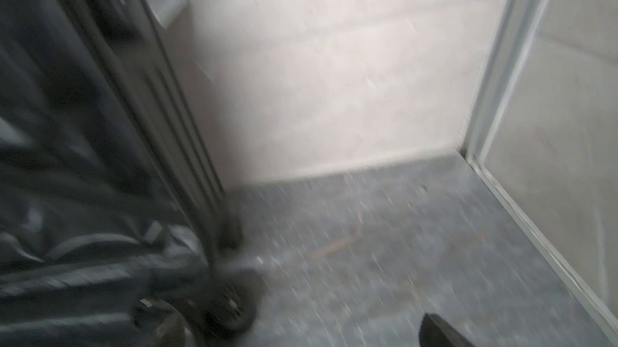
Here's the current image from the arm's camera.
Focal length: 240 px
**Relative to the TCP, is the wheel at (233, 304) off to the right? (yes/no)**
No

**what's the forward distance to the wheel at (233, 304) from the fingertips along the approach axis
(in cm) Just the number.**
13.5

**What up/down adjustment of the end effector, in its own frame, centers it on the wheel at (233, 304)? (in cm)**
down 15.9

